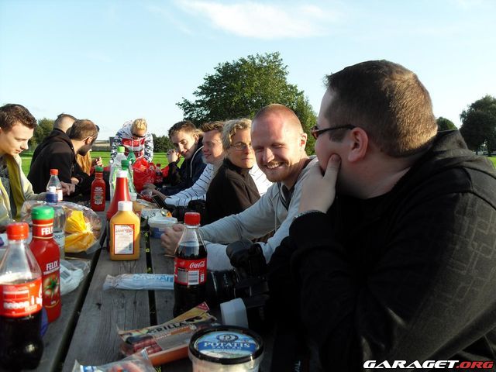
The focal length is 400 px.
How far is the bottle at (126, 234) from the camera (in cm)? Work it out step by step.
Edge pixels: (125, 201), (125, 260)
Real span: about 19.1 cm
Apparent span = 260 - 201 = 59 px
Distance from the camera = focal length * real span / apparent span = 400 * 19.1 / 59 = 129.5 cm
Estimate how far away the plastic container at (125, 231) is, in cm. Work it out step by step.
Edge pixels: (125, 201), (125, 260)
Real span: about 19.1 cm
Apparent span = 260 - 201 = 59 px
Distance from the camera = focal length * real span / apparent span = 400 * 19.1 / 59 = 129.5 cm
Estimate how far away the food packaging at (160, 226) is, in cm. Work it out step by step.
Edge pixels: (147, 221), (177, 221)
Real span: about 11.9 cm
Apparent span = 177 - 147 = 30 px
Distance from the camera = focal length * real span / apparent span = 400 * 11.9 / 30 = 158.7 cm
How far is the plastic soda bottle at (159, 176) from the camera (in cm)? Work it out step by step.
Edge pixels: (159, 163), (158, 186)
Real span: about 19.0 cm
Apparent span = sqrt((159 - 158)^2 + (186 - 163)^2) = 23 px
Distance from the camera = focal length * real span / apparent span = 400 * 19.0 / 23 = 330.4 cm
